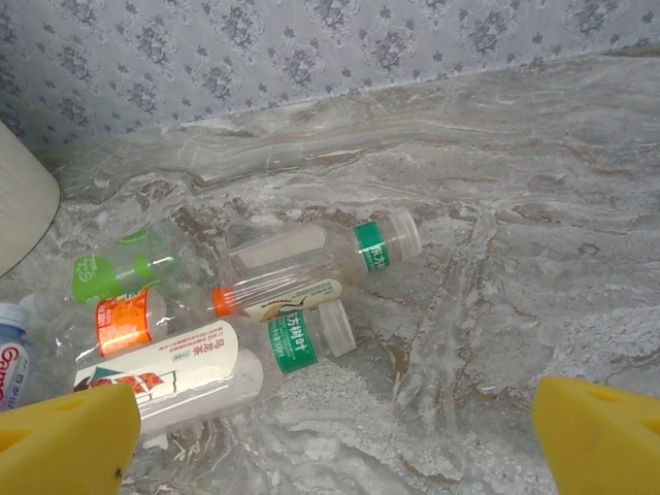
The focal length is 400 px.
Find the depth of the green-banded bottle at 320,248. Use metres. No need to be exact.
Around 0.34 m.
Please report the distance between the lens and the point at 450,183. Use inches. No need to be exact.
Around 16 in.
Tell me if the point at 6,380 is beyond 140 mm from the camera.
Yes.
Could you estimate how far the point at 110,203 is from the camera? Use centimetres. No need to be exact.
Around 50 cm.
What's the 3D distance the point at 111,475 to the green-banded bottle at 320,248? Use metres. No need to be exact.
Around 0.26 m.
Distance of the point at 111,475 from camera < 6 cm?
No.
